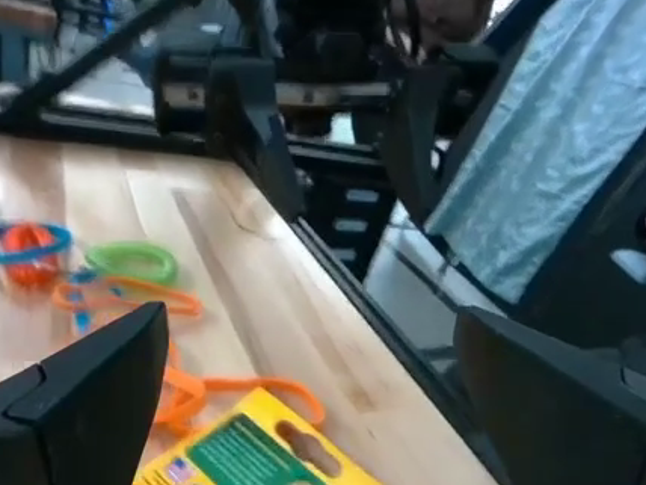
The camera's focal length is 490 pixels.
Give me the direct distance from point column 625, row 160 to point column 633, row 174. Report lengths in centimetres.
6.8 centimetres
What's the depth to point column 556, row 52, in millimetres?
2286 millimetres
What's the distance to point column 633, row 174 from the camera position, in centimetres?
190.9 centimetres
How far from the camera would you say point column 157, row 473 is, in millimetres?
174 millimetres
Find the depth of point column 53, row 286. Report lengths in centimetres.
25.8 centimetres
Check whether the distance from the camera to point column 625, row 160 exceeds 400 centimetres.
nope
